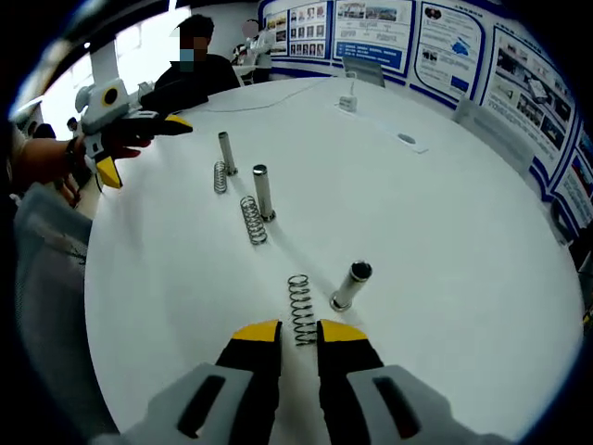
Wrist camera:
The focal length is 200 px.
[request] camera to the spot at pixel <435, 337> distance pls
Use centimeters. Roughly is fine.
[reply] 11
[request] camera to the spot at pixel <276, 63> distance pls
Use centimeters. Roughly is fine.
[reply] 292
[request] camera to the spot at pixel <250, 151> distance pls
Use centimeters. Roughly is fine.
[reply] 27
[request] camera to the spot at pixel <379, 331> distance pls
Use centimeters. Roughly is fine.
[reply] 12
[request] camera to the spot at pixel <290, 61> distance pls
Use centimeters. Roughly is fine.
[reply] 261
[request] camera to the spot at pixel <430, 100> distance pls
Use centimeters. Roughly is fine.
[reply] 132
